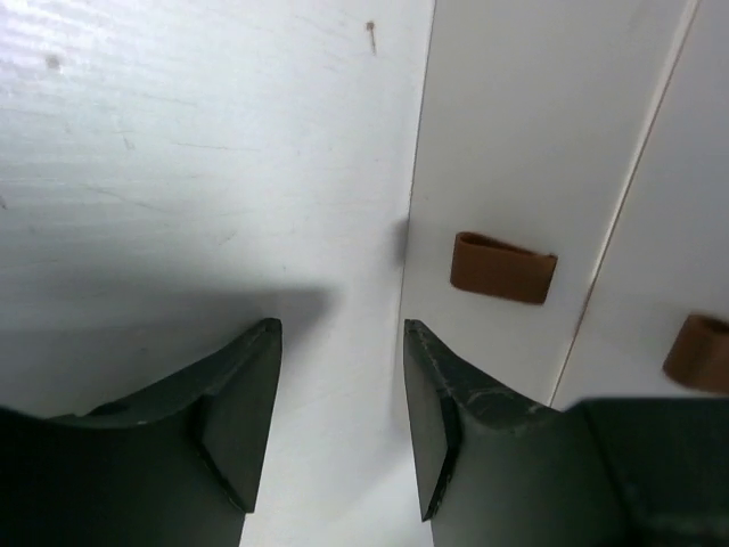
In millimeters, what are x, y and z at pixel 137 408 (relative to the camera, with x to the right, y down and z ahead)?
(-36, 22, 74)

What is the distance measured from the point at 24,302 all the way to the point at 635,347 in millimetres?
173

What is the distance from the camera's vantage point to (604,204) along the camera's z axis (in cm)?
13.9

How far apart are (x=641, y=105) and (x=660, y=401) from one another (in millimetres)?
121

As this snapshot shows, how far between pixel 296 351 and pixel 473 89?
11.2 cm

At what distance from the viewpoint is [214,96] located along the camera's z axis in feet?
0.345

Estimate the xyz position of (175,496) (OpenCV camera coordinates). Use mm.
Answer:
(-27, 33, 67)

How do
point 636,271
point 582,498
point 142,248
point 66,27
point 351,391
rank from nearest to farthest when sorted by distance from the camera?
point 582,498
point 66,27
point 142,248
point 636,271
point 351,391

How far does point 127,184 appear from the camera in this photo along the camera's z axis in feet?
0.320

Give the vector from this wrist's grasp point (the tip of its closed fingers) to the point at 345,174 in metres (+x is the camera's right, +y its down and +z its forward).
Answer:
(0.002, -0.051, 0.001)

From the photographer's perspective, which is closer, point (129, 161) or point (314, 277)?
point (129, 161)

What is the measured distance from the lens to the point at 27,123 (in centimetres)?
8.0

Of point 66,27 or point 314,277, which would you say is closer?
point 66,27

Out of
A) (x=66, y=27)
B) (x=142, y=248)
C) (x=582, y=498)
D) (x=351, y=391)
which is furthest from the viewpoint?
(x=351, y=391)

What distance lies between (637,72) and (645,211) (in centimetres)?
3.9

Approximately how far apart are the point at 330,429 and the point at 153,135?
153mm

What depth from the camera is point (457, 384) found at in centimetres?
8.8

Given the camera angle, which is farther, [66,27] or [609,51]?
[609,51]

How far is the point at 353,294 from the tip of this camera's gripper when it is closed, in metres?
0.033

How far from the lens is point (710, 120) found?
0.382 ft

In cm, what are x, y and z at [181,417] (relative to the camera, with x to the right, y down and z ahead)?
(-2.7, 2.2, 6.9)

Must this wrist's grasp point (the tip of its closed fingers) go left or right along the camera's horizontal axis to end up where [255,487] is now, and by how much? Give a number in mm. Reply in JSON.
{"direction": "left", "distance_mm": 21}

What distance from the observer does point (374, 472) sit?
0.266 metres

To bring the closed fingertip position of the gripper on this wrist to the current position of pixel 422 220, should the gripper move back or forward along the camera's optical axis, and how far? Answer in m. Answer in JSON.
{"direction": "forward", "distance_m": 0.036}

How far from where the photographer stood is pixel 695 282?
131mm

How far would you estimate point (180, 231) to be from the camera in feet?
0.367

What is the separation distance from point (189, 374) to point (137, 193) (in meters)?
0.042
